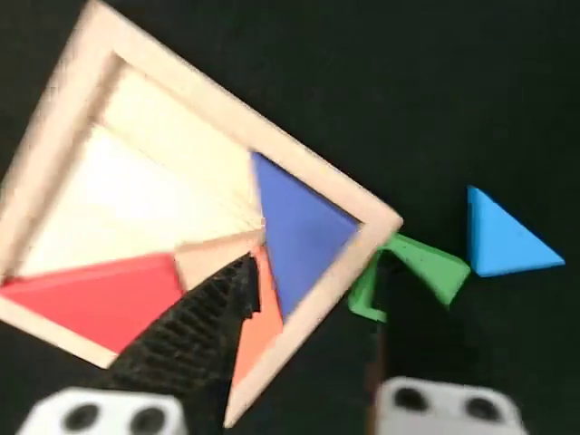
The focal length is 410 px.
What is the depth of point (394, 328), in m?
0.095
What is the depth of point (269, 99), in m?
0.146
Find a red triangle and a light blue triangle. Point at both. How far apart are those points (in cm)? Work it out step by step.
Red triangle: pixel (101, 300), depth ≈ 16.1 cm
Light blue triangle: pixel (503, 239), depth ≈ 15.9 cm
Offset across the image ≈ 15.7 cm
Depth offset = 16.1 − 15.9 = 0.2 cm
Total distance = √(offset across the image² + depth offset²) = √(15.7² + 0.2²) = 15.7 cm
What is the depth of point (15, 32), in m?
0.135
